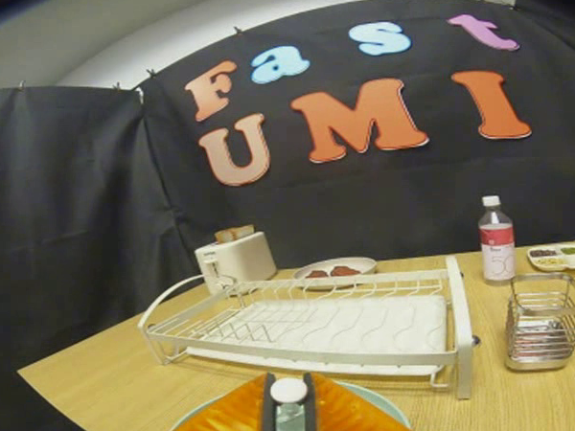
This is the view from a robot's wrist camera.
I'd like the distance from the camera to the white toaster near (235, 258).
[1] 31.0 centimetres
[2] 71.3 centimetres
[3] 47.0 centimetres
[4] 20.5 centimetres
2
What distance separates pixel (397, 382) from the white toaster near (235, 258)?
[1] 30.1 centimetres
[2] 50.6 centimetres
2
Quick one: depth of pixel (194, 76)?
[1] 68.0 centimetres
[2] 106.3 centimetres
2
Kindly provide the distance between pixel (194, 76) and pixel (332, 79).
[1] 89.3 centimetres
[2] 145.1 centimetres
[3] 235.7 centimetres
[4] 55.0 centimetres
4
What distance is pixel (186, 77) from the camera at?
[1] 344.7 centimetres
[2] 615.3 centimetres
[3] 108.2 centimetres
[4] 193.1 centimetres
3
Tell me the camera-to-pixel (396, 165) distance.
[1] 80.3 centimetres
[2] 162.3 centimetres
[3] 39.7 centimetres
1
